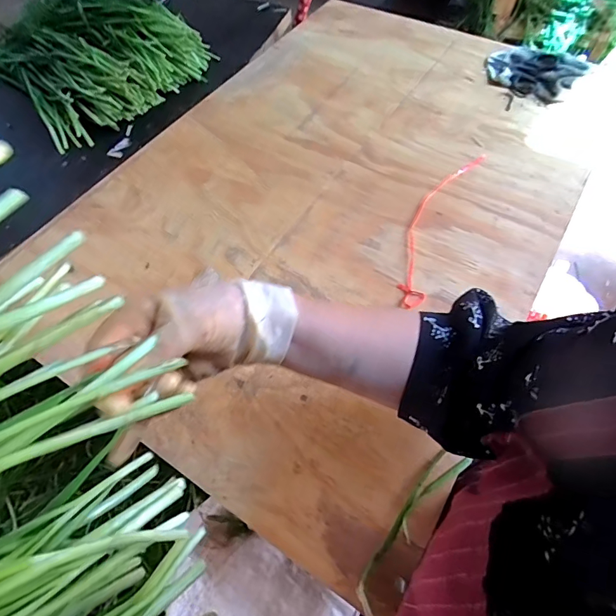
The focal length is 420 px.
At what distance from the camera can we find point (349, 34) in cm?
85.9

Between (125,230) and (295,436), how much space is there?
373mm

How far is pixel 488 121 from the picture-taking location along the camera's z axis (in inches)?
27.59

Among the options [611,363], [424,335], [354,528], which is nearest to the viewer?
[611,363]

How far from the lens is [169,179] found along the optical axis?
62.4 cm

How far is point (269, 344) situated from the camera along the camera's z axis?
0.926ft

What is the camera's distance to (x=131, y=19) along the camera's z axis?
73.1 cm

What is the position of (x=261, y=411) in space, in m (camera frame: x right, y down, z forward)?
(-0.049, 0.109, 0.443)

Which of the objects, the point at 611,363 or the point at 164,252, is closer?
the point at 611,363

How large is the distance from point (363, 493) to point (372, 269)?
26.4 centimetres

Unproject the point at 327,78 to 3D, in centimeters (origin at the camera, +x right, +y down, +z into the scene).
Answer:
(3.6, -42.1, 77.1)

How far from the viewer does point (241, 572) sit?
41.5 cm

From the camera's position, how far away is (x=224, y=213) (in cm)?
59.0

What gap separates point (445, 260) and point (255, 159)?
328mm

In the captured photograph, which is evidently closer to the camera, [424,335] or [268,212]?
[424,335]

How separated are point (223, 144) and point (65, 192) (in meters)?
0.26

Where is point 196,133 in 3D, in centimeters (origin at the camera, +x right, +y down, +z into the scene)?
(-18.3, -28.7, 68.4)

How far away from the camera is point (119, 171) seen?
25.33 inches

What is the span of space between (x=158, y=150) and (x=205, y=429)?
460 mm

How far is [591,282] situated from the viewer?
1.24m

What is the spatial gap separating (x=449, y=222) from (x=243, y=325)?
1.344 ft

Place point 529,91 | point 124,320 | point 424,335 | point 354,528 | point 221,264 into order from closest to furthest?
point 124,320 < point 424,335 < point 354,528 < point 221,264 < point 529,91

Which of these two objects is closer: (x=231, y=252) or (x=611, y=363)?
(x=611, y=363)
